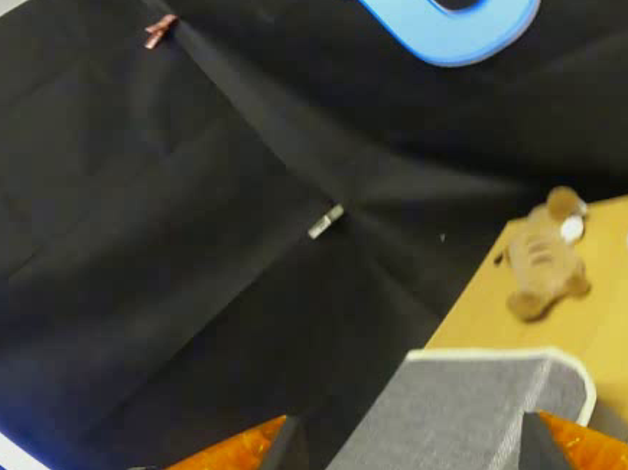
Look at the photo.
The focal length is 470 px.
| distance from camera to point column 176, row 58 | 126.2 centimeters |
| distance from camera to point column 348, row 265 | 119.2 centimeters |
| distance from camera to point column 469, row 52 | 70.5 centimeters |
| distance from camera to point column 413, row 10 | 71.3 centimeters |
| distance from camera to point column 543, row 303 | 56.9 centimeters |
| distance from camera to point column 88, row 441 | 90.3 centimeters |
